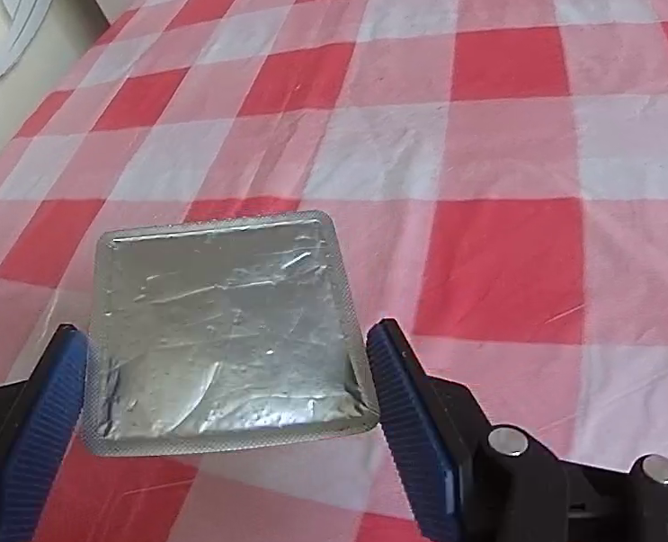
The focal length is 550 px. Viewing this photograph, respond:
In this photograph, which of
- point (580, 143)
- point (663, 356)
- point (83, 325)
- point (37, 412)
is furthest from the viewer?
point (83, 325)

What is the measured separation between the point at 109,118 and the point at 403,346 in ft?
0.916

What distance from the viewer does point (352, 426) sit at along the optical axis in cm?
11.4

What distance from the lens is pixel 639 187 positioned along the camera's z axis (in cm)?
17.7

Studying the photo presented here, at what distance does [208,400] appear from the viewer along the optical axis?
0.115 meters

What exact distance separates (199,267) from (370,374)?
0.049 meters

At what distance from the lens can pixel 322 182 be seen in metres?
0.226

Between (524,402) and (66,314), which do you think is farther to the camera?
(66,314)

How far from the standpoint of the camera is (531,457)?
0.256 ft

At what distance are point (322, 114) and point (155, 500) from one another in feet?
0.597

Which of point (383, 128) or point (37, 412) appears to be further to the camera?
point (383, 128)

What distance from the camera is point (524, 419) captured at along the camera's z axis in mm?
148

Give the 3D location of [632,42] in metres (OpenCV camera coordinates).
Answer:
(0.147, -0.099, 0.218)

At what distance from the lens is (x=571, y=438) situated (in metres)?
0.141

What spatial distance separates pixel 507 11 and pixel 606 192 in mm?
134

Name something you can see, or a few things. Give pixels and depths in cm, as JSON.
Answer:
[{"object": "silver foil packet", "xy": [227, 335], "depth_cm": 12.3}]

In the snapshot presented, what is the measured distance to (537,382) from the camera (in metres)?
0.153

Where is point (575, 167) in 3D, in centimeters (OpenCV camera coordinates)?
(9.3, -3.5, 19.2)
